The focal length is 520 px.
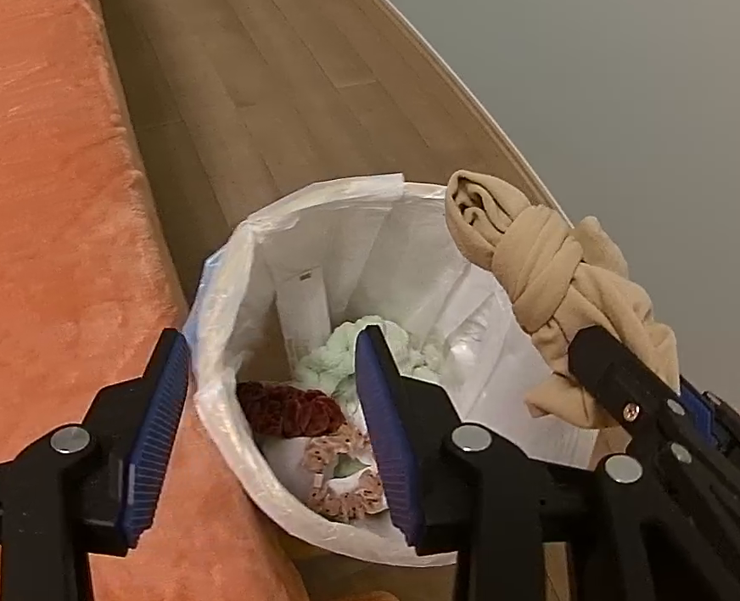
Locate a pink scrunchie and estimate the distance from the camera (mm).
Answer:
[340,480], 378 mm

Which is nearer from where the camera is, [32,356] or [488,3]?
[32,356]

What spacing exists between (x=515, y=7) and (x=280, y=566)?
39.98 inches

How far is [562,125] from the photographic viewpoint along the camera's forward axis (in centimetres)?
94.0

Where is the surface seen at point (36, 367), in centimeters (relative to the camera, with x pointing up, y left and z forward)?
(-4.9, 19.5, 26.6)

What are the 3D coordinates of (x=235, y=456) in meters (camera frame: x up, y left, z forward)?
(-0.080, 0.064, 0.249)

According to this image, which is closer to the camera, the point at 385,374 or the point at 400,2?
the point at 385,374

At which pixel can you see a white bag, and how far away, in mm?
[311, 209], 335 mm

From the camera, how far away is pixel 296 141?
101.7 centimetres

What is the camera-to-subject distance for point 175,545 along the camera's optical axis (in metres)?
0.252

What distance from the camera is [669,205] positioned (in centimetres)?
79.8

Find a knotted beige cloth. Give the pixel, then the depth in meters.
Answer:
[548, 281], 0.166 meters

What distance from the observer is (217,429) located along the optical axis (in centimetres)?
25.2

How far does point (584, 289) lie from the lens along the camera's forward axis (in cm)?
16.5

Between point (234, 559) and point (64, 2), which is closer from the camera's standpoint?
point (234, 559)

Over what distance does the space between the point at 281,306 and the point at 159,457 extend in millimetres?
323

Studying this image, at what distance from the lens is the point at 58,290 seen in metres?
0.290

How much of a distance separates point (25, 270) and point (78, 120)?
0.144 meters

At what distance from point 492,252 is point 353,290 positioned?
27.7 centimetres

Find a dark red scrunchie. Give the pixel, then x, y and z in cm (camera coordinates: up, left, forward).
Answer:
(294, 408), at (-8.2, 5.4, 38.3)

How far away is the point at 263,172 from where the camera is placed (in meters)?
0.962
